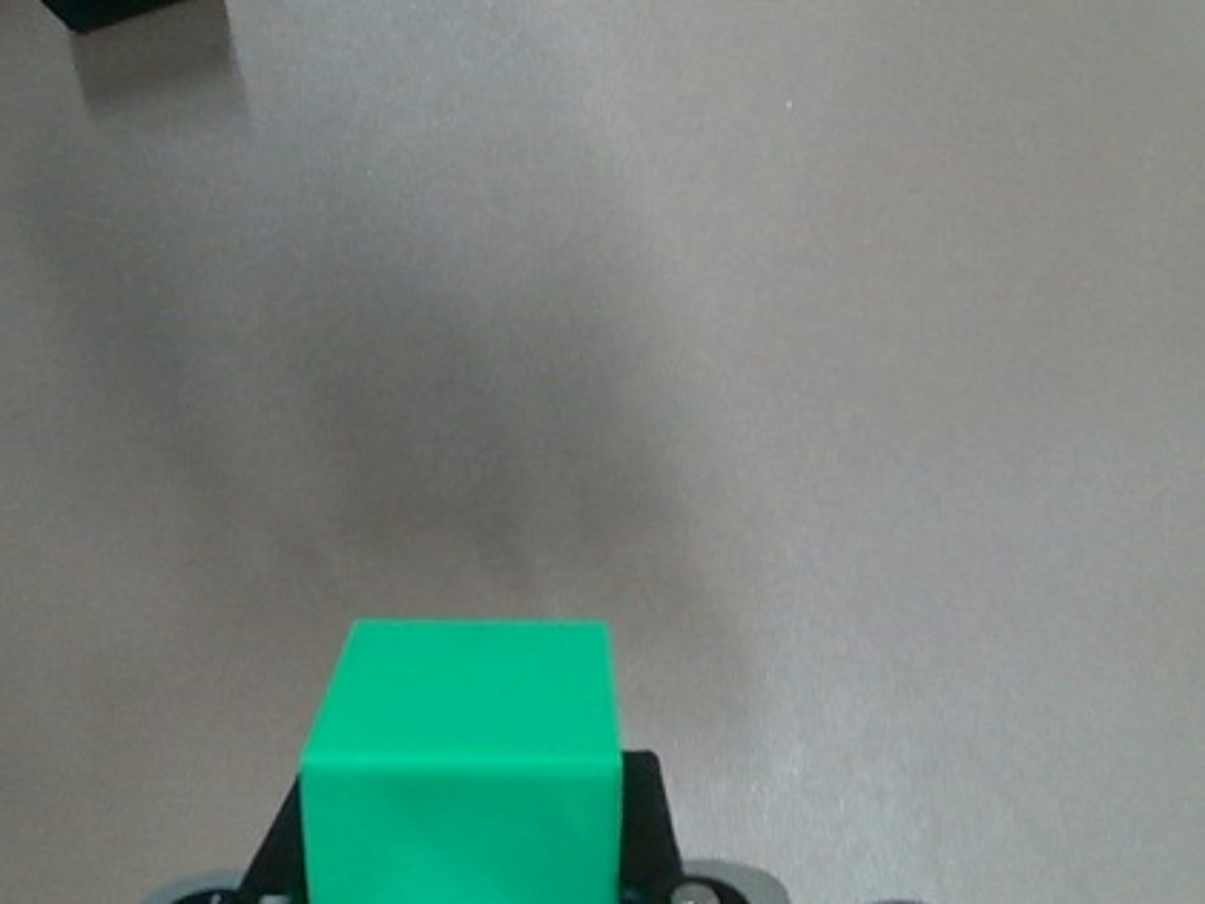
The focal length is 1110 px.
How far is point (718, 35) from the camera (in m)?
0.248
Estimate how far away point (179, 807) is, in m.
0.234
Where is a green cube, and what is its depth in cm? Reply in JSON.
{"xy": [466, 741], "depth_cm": 11.8}
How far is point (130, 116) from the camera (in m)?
0.250
